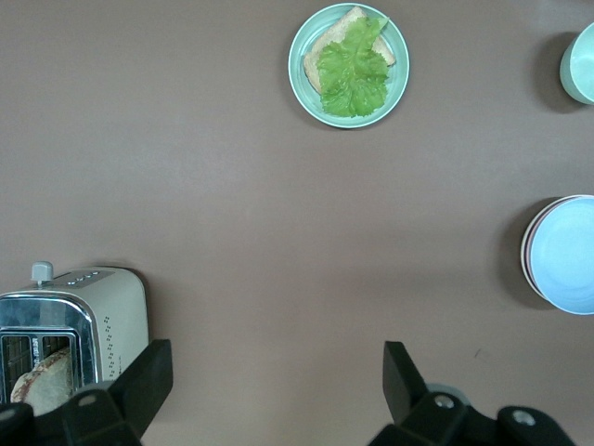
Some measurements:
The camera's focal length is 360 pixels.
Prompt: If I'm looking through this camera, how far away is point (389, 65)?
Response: 59 cm

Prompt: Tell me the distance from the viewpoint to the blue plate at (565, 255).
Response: 63 cm

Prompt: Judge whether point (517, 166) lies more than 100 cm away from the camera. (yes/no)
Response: no

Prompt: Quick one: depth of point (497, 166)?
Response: 63 cm

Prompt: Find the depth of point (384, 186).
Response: 63 cm

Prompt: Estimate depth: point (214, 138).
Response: 61 cm

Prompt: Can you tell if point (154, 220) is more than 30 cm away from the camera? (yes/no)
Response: yes

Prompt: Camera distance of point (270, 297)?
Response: 64 cm

